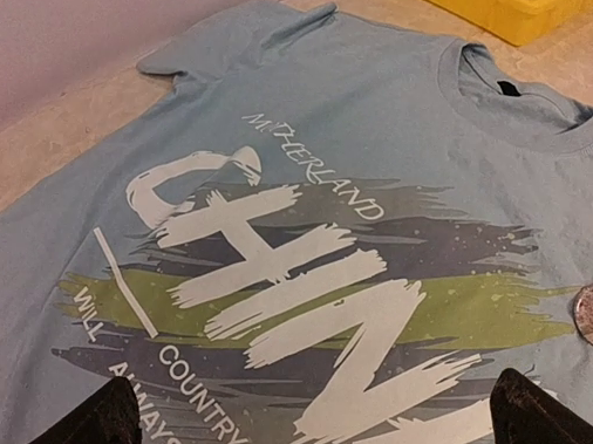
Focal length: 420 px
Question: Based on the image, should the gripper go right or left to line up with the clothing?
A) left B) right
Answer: B) right

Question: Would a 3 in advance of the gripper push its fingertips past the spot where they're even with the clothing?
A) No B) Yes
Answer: A) No

